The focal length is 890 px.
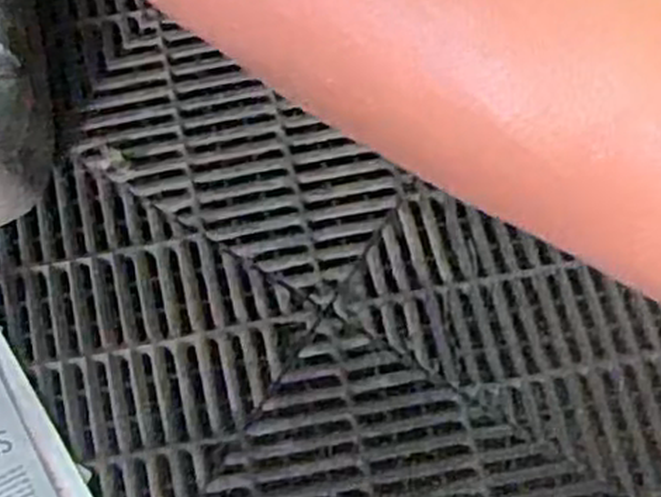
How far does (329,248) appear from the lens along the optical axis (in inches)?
20.88

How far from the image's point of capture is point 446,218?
1.796 ft

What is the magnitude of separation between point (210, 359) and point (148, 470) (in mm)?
72

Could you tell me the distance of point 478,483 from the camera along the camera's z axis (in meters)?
0.483

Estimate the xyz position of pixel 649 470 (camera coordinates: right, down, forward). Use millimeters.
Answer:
(172, 122, 499)

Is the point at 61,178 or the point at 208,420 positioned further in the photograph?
the point at 61,178

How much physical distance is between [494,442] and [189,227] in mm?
214

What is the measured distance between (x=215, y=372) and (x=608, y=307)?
0.227 meters

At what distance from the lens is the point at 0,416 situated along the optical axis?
1.508 feet

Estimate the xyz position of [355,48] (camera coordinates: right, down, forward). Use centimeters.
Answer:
(0.4, -3.5, 16.5)

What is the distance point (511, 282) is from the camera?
533mm

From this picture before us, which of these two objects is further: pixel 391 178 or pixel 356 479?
pixel 391 178

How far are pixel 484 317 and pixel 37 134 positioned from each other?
28.1 centimetres

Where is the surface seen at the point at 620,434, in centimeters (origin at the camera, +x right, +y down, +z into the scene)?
(15.9, 10.3, 50.5)

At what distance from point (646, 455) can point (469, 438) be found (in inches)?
3.79

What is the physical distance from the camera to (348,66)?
6.62 inches

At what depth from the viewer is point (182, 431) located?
479mm

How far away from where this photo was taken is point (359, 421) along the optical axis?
48.6 cm

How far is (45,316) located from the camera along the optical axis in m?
0.497

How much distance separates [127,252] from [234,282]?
2.62 inches
